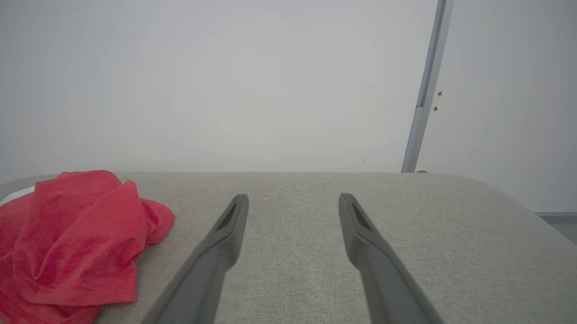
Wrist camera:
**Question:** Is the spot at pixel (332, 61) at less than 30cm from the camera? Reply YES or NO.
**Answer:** NO

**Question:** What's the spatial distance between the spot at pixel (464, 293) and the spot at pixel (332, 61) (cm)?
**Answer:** 46.8cm

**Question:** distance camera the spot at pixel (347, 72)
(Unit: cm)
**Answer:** 51.5cm

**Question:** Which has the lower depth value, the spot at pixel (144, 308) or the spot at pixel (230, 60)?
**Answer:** The spot at pixel (144, 308)

